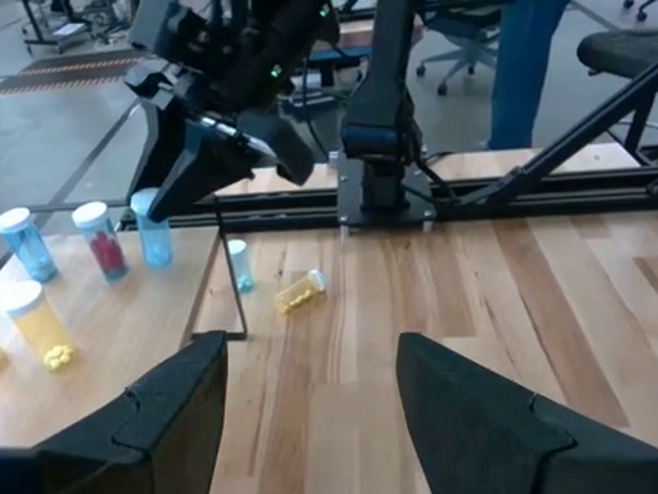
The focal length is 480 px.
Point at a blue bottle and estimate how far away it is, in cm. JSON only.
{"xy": [17, 229], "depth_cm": 37.6}
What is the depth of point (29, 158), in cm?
310.5
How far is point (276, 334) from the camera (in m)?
0.52
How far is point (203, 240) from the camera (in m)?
0.42
